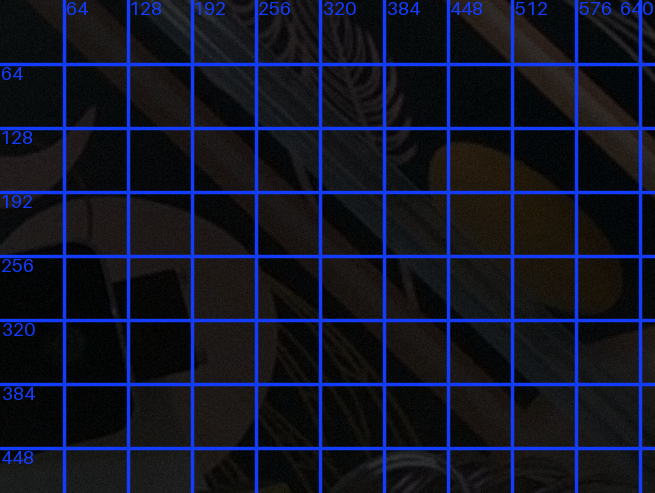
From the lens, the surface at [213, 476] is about 31.1 inches away.
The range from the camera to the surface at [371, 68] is 30.3 inches.
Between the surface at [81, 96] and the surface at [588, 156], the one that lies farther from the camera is the surface at [81, 96].
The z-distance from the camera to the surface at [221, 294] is 32.6 inches.
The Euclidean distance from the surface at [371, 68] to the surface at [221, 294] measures 8.8 inches.
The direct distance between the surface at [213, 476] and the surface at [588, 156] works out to 14.8 inches.
